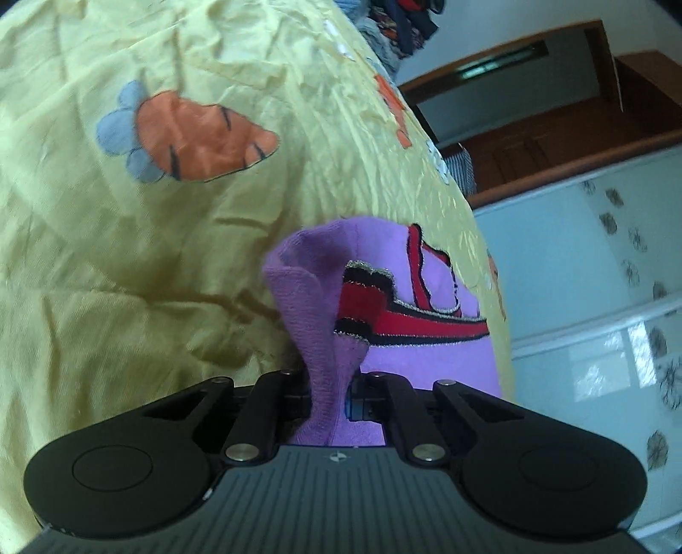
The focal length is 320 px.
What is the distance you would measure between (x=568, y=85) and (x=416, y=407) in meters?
3.897

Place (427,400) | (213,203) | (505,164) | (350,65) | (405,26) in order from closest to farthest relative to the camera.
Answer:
1. (427,400)
2. (213,203)
3. (350,65)
4. (405,26)
5. (505,164)

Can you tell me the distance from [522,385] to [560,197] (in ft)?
3.065

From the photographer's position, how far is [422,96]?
11.249ft

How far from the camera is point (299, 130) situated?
0.186 metres

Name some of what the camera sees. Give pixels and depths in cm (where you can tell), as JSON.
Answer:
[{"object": "purple garment", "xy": [384, 298]}, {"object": "orange carrot", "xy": [204, 140], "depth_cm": 12.2}, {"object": "wooden cabinet", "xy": [554, 140], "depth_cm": 185.3}, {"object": "wrinkled yellow quilt", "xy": [128, 255], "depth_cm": 8.7}]

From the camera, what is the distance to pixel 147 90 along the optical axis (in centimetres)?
9.7

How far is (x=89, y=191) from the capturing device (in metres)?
0.076

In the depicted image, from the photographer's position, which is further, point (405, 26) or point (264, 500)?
point (405, 26)

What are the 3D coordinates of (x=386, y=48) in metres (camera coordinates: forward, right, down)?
(1.422, 0.286, -1.343)

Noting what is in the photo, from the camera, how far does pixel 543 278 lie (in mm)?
1131

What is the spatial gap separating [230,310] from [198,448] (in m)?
0.066

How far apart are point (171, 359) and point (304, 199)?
117mm

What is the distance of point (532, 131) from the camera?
80.27 inches

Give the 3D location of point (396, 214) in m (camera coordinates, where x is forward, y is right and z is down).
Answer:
(0.297, 0.058, -0.068)

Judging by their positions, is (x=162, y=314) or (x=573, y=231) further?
(x=573, y=231)

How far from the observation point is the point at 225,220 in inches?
4.95

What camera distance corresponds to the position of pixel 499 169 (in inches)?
81.21
